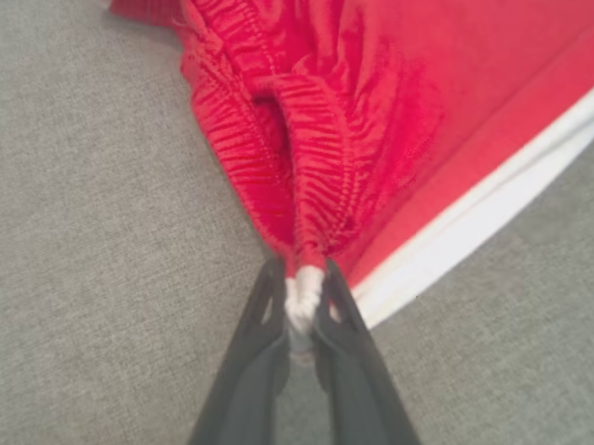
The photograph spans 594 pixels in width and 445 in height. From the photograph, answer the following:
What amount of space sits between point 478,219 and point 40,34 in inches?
7.80

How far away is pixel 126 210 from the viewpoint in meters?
0.15

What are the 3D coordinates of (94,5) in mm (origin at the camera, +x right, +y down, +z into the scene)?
(-94, -101, 196)

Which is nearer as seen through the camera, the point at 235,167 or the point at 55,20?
the point at 235,167

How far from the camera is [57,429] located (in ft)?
0.39

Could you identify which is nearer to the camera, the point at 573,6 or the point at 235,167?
the point at 235,167

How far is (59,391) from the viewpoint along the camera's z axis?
0.12 meters

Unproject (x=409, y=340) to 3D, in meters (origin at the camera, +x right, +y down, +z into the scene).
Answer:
(0.036, 0.038, 0.132)

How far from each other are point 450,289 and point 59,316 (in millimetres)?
128

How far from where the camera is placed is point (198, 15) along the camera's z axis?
0.494ft

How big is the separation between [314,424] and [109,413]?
0.200 ft

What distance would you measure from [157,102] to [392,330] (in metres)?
0.12

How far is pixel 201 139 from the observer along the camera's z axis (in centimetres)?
16.0

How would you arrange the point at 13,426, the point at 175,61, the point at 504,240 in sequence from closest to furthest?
the point at 13,426 < the point at 504,240 < the point at 175,61

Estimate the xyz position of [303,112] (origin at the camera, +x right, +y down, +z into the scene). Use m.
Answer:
(0.002, -0.034, 0.131)

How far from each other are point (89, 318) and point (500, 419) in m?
0.13

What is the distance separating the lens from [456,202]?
12.0 cm

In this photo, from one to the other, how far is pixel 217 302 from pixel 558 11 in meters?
0.19

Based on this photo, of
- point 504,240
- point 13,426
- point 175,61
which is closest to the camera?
point 13,426

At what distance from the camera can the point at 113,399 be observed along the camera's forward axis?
12.3cm

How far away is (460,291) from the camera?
0.14 m

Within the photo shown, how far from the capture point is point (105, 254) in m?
0.14

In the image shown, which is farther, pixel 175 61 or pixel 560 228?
pixel 175 61
